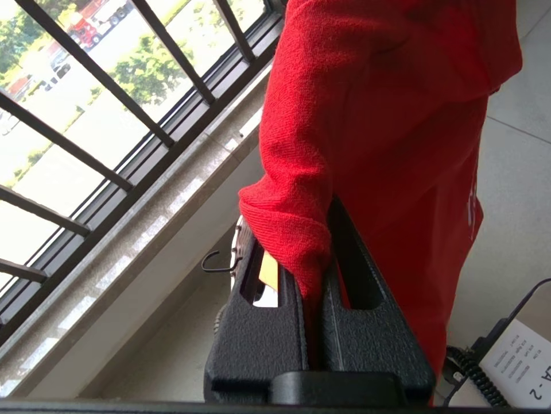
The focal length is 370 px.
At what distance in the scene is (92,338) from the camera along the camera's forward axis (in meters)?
0.826

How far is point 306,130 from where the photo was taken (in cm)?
9.2

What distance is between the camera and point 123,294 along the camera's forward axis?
2.676 ft

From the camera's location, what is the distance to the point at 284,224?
0.089 metres

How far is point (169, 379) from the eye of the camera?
0.934 metres

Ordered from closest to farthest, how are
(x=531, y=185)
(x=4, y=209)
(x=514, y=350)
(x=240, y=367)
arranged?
(x=240, y=367) < (x=514, y=350) < (x=4, y=209) < (x=531, y=185)

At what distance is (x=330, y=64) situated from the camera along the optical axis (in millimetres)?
95

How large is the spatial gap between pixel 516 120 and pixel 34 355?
122.6 cm

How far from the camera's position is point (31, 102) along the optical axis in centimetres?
60.0

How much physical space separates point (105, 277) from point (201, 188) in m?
0.278

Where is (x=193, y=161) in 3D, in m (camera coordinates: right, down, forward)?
(-0.186, -0.102, 0.836)

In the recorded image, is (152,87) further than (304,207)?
Yes

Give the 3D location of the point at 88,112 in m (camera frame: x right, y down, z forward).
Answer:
(-0.348, -0.175, 0.686)

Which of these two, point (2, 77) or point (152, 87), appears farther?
point (152, 87)

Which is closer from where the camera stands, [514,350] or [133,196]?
[514,350]

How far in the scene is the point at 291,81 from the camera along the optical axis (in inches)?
3.78

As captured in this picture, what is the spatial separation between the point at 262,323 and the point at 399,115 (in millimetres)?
90

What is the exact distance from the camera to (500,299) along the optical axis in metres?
0.778

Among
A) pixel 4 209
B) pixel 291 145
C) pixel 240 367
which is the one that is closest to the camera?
pixel 240 367

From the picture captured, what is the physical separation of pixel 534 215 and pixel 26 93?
1016mm

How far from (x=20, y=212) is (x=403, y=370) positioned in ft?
2.649

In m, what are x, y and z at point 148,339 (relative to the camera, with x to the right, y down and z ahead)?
(-0.343, 0.359, 0.992)

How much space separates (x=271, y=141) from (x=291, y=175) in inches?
0.50
